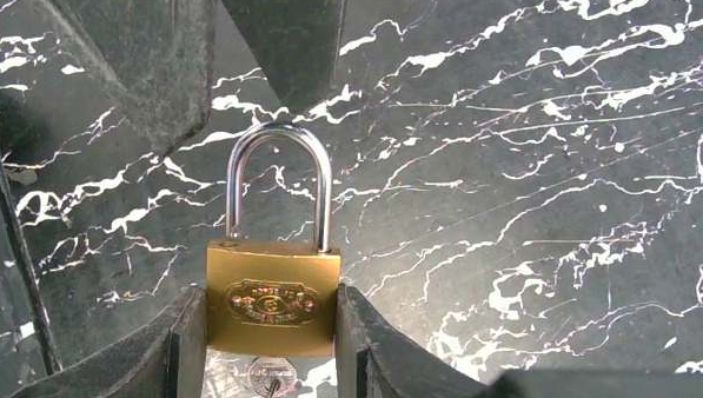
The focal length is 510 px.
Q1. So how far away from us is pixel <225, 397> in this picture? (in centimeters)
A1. The camera is 34.6 cm from pixel <225, 397>.

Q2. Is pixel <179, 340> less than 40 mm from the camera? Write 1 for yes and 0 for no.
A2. 0

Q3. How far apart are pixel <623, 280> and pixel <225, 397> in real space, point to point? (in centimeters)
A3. I get 29.4 cm.

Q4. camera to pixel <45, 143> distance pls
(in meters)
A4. That's 0.387 m.

